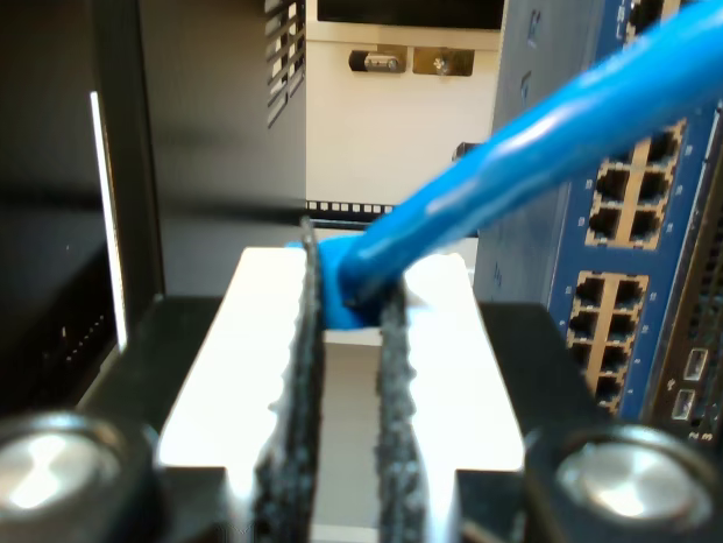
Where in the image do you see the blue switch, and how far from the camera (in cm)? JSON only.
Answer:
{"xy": [625, 240], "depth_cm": 26.6}

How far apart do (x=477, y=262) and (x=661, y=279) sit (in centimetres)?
22.9

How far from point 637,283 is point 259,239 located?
25.4 cm

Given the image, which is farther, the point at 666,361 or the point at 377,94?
the point at 377,94

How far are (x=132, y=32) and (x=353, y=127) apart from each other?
2710 millimetres

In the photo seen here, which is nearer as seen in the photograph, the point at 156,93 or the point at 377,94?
the point at 156,93

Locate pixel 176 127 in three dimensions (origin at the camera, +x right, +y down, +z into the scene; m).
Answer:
(-0.074, -0.058, 0.286)

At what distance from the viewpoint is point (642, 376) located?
288mm

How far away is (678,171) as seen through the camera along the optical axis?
0.826 ft

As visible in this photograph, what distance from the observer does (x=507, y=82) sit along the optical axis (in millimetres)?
422

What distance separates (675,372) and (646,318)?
2.6 centimetres

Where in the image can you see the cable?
(515, 159)

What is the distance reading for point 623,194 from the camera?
0.259 m

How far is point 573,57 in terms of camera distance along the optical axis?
271 millimetres

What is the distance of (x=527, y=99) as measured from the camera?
35.5 centimetres

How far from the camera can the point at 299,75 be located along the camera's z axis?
22.46 inches

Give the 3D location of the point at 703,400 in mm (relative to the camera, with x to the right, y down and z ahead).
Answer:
(137, 51, 284)

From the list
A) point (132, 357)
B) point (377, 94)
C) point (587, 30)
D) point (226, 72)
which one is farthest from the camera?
point (377, 94)

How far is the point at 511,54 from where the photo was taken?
1.344ft
